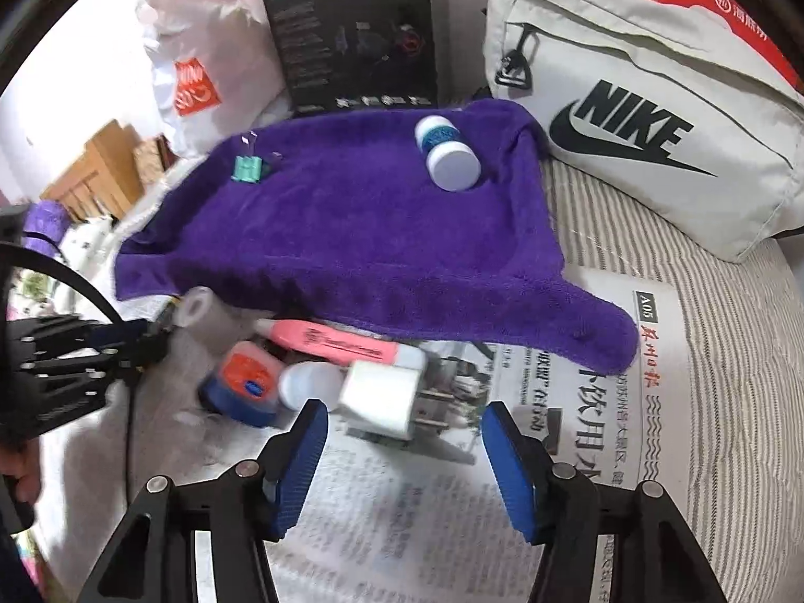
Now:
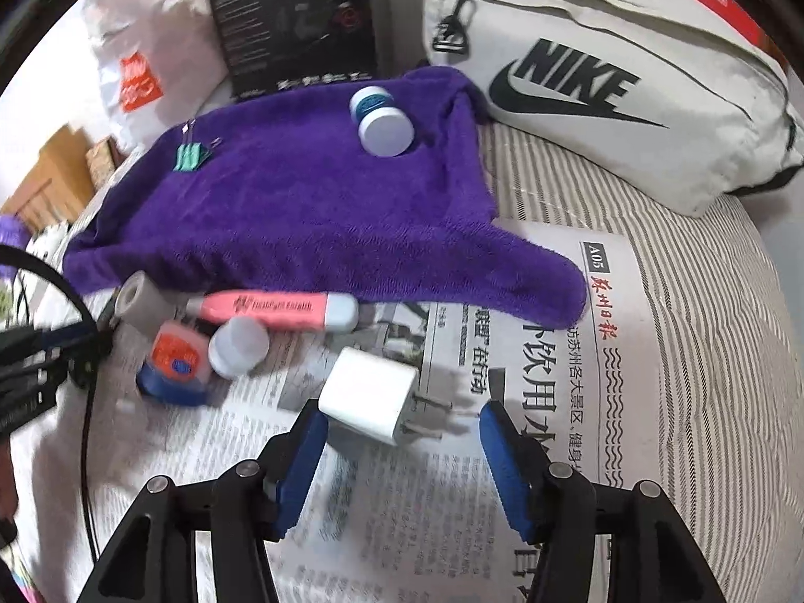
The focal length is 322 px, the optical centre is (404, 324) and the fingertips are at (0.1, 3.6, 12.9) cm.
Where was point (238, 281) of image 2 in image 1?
[309, 307]
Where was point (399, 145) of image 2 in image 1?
[466, 180]
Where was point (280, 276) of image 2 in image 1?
[353, 307]
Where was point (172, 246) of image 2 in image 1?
[240, 264]
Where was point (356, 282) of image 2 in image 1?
[428, 319]
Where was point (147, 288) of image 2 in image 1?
[214, 305]
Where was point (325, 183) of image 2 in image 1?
[395, 215]
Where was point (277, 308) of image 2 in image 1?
[351, 346]
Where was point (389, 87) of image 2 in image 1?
[453, 118]
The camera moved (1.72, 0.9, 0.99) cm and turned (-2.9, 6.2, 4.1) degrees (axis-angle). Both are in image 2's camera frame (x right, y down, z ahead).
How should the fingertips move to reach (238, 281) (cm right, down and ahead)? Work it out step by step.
Match in image 1: (309, 307)
Lens distortion: too large to triangulate
Depth: about 15.1 cm
Right of the camera: about -8.7 cm
Down from the camera: about -2.3 cm
From the fingertips = (right, down, depth) - fingertips = (-8.7, -2.3, 15.1) - (0.1, 3.6, 12.9) = (-8.8, -5.9, 2.2) cm
Would the fingertips close on that exact spot? no
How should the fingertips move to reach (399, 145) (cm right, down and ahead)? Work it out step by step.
Match in image 1: (466, 180)
Lens distortion: too large to triangulate
Depth: about 20.2 cm
Right of the camera: about -0.4 cm
Down from the camera: about -12.6 cm
From the fingertips = (right, down, depth) - fingertips = (-0.4, -12.6, 20.2) - (0.1, 3.6, 12.9) = (-0.5, -16.2, 7.3) cm
Would the fingertips close on that exact spot? no
